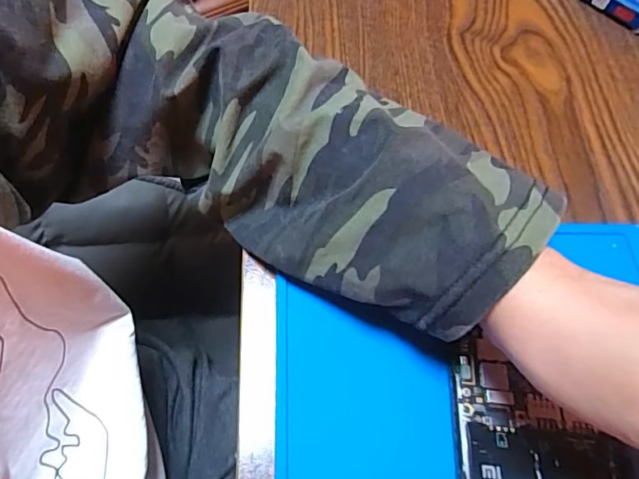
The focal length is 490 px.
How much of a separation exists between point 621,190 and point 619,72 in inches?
3.62

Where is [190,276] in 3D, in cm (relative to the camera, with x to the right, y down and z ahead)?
(-14.4, 4.0, 52.5)

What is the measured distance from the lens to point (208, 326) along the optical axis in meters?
0.570

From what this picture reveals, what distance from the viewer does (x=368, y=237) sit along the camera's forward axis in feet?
0.727

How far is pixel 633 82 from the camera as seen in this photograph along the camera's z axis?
34.9 centimetres

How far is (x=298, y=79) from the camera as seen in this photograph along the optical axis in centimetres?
24.1

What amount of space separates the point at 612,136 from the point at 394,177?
18.6 cm

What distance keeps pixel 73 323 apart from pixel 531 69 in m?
0.348

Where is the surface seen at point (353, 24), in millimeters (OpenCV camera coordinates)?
(22, -156, 356)

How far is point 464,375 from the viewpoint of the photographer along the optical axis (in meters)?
0.248

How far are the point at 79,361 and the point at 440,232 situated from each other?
264mm

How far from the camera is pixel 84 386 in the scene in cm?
33.6

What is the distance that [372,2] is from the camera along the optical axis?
0.367 m

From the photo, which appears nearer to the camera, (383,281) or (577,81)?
(383,281)

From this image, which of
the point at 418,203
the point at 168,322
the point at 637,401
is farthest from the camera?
the point at 168,322

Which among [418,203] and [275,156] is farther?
[275,156]

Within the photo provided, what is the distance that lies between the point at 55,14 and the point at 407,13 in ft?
0.809

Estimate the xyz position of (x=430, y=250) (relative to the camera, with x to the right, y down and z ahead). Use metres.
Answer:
(0.042, 0.004, 0.208)

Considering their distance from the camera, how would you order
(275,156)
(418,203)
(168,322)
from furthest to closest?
(168,322) → (275,156) → (418,203)

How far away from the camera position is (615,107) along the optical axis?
33.8cm

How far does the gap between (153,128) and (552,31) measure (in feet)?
0.938

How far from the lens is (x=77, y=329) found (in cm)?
31.9

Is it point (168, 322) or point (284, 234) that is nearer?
point (284, 234)
